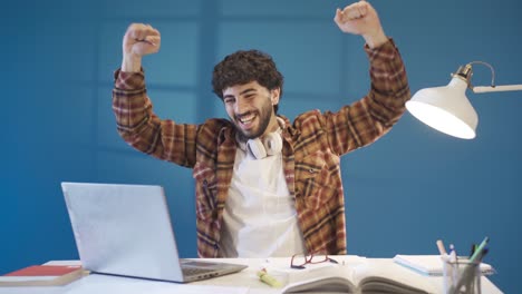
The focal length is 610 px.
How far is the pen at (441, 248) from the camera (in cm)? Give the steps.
Opposite edges: (438, 239), (444, 255)
True span across the line of sight ≈ 3.8 cm
Span in the image = √((444 − 438)² + (255 − 239)²) = 17 px
Depth = focal length × true span ÷ span in the image = 610 × 3.8 ÷ 17 = 136.4 cm
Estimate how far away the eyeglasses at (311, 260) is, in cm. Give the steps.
Opposite edges: (289, 263), (338, 262)
True span across the line of sight ≈ 14.1 cm
Span in the image = √((338 − 289)² + (263 − 262)²) = 49 px
Depth = focal length × true span ÷ span in the image = 610 × 14.1 ÷ 49 = 175.5 cm
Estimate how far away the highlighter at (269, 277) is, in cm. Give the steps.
Opposite edges: (259, 270), (279, 287)
True span across the line of sight ≈ 6.4 cm
Span in the image = √((279 − 259)² + (287 − 270)²) = 26 px
Depth = focal length × true span ÷ span in the image = 610 × 6.4 ÷ 26 = 150.2 cm
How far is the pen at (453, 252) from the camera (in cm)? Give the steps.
Opposite edges: (450, 243), (454, 261)
True span across the line of sight ≈ 3.6 cm
Span in the image = √((454 − 450)² + (261 − 243)²) = 18 px
Depth = focal length × true span ÷ span in the image = 610 × 3.6 ÷ 18 = 122.0 cm
